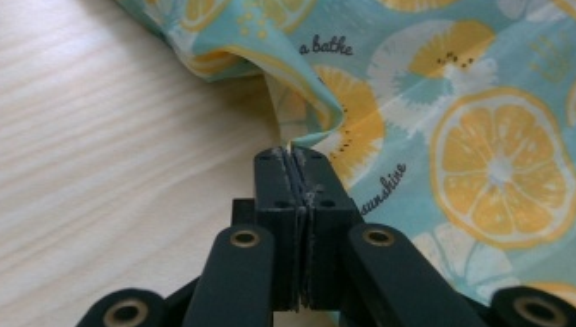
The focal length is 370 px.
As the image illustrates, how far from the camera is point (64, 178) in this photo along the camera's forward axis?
0.412ft

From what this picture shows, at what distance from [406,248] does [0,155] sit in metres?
0.139

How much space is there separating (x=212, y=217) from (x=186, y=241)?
12mm

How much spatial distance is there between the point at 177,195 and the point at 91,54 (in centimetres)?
8.1

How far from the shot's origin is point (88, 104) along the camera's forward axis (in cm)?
14.3

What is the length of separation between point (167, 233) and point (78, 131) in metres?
0.055

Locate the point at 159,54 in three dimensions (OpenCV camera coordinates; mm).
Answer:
(-59, -50, 164)

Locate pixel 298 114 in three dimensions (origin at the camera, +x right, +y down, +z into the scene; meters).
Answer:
(0.003, -0.017, 0.127)

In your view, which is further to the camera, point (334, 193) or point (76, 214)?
point (76, 214)

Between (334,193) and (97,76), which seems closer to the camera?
(334,193)

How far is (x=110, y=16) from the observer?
6.73 inches

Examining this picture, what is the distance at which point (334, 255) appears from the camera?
0.079 m

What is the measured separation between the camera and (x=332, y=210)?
3.03 inches

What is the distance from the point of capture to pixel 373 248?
6.8cm

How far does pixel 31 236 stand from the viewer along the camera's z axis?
0.375 feet

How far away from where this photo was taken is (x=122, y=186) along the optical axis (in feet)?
0.417

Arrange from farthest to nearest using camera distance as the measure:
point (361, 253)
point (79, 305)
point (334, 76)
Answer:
point (334, 76), point (79, 305), point (361, 253)

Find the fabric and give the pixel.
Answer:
(306,107)
